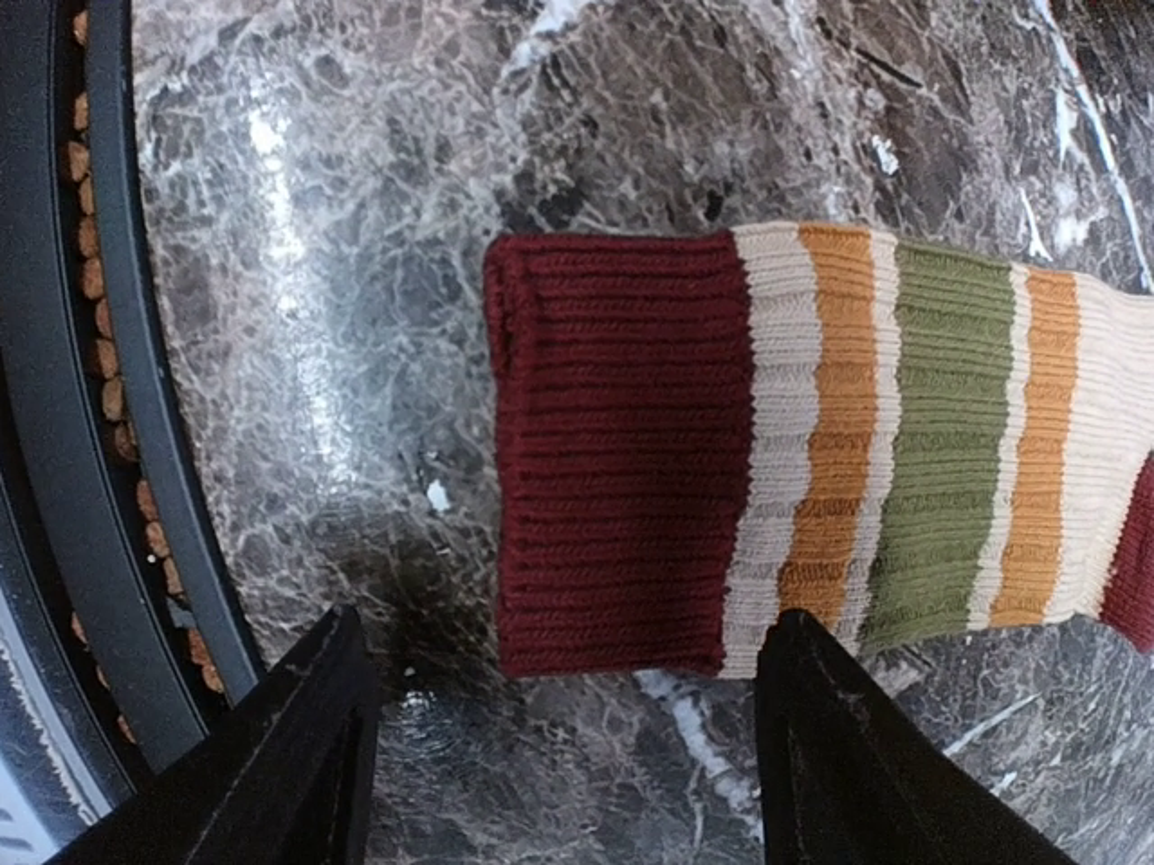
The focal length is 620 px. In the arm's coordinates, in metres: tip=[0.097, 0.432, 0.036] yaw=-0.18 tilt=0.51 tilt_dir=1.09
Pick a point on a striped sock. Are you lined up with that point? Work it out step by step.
Striped sock: pixel (884, 433)
Where the gripper would land: (551, 607)
Offset right in the picture ≈ 0.061 m
Offset up in the picture ≈ 0.026 m
Picture right, in the arm's axes = (cos(yaw), sin(yaw)) = (cos(-0.18), sin(-0.18)) = (0.984, -0.179)
Picture up, in the arm's axes = (-sin(yaw), cos(yaw)) = (0.179, 0.984)
Move = offset right × picture right + offset up × picture up = 0.061 × (0.984, -0.179) + 0.026 × (0.179, 0.984) = (0.065, 0.015) m
Goal = tip + move = (0.097, 0.432) + (0.065, 0.015) = (0.162, 0.447) m
Distance to move = √(0.065² + 0.015²) = 0.067 m
Lined up (within 0.02 m)? 0.067 ≥ 0.02, so no
